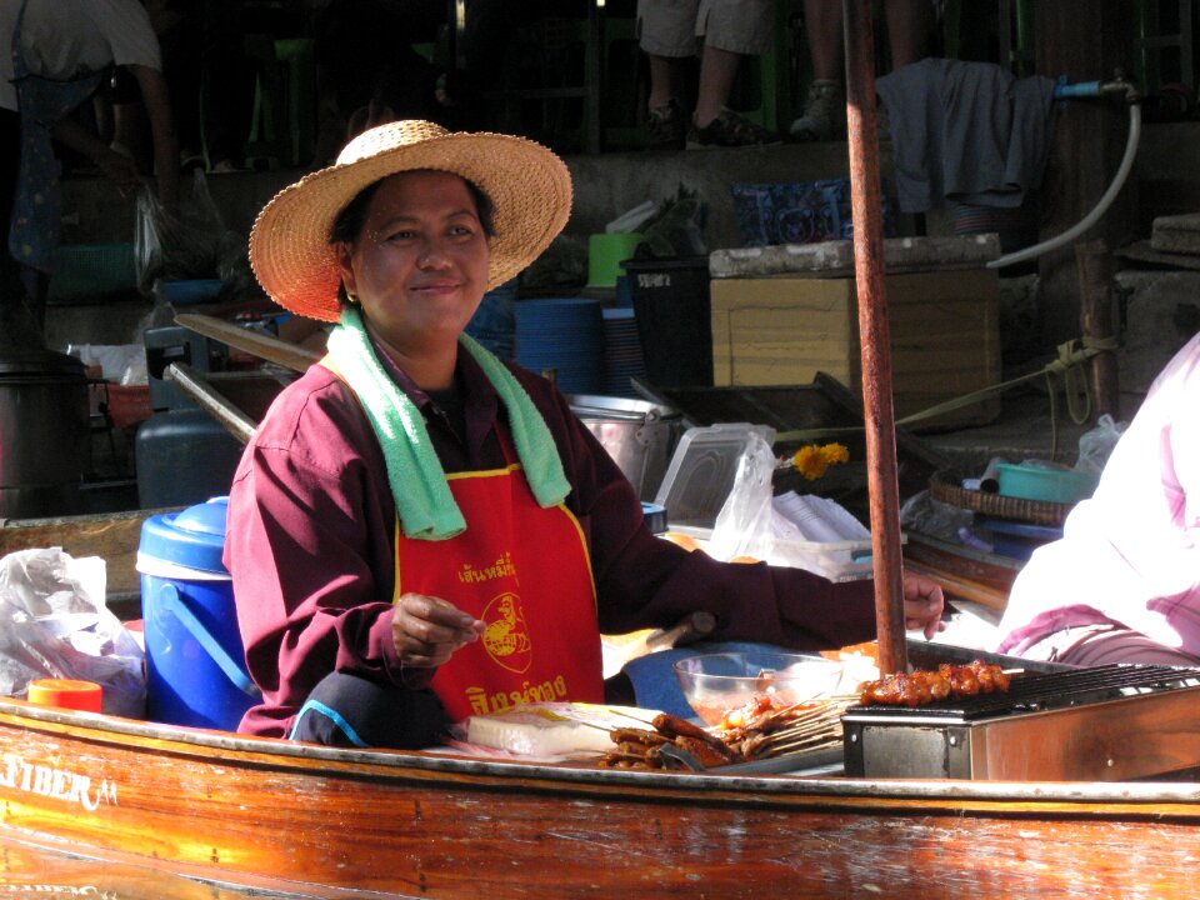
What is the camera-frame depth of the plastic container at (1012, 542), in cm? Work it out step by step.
Opposite edges: (973, 525), (1061, 535)
Actual size across the view ≈ 23.1 cm
Size in the image = sqrt((1061 - 973)^2 + (535 - 525)^2) = 89 px
Focal length ≈ 3400 px
Depth = focal length * actual size / size in the image = 3400 * 23.1 / 89 = 882.5 cm
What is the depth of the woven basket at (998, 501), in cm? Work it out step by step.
Opposite edges: (929, 485), (1065, 520)
Actual size across the view ≈ 35.4 cm
Size in the image = sqrt((1065 - 929)^2 + (520 - 485)^2) = 140 px
Depth = focal length * actual size / size in the image = 3400 * 35.4 / 140 = 859.7 cm
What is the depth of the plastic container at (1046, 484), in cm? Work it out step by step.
Opposite edges: (994, 471), (1097, 483)
Actual size across the view ≈ 26.5 cm
Size in the image = sqrt((1097 - 994)^2 + (483 - 471)^2) = 104 px
Depth = focal length * actual size / size in the image = 3400 * 26.5 / 104 = 866.3 cm
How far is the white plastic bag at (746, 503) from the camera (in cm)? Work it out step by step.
Opposite edges: (747, 431), (742, 557)
Actual size across the view ≈ 33.6 cm
Size in the image = sqrt((747 - 742)^2 + (557 - 431)^2) = 126 px
Depth = focal length * actual size / size in the image = 3400 * 33.6 / 126 = 906.7 cm
